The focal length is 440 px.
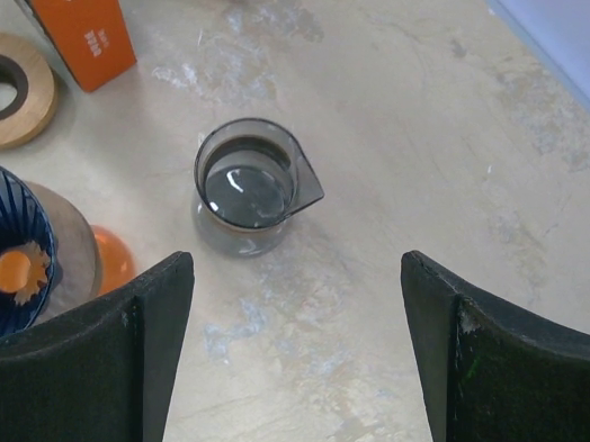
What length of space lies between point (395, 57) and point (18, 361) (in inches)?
18.13

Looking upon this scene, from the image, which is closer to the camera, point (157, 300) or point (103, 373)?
point (103, 373)

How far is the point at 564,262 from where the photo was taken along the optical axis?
1.474ft

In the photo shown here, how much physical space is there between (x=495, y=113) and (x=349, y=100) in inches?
6.38

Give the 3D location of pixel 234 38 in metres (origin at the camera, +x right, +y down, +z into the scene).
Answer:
(-0.059, -0.178, 0.428)

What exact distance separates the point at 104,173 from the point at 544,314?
1.444 ft

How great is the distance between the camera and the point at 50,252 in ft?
0.636

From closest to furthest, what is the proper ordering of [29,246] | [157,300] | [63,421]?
[63,421] < [157,300] < [29,246]

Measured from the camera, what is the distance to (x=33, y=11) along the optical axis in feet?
0.947

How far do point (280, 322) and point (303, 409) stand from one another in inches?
3.04

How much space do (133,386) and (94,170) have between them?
0.331 metres

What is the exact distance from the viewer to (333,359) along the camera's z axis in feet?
1.295

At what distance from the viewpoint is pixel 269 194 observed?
0.309 meters

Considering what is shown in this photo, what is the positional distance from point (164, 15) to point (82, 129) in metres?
0.136

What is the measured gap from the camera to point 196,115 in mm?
409

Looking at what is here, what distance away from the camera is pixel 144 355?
0.341ft

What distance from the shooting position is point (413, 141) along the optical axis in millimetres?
442

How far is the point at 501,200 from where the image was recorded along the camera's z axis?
17.67 inches

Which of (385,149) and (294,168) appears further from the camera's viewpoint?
(385,149)

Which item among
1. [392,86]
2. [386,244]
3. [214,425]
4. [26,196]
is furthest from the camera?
[392,86]

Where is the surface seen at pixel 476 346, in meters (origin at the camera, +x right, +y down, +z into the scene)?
(0.036, 0.025, 0.087)

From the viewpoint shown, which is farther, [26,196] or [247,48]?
[247,48]

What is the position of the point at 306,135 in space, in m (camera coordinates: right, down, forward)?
(0.011, -0.082, 0.424)
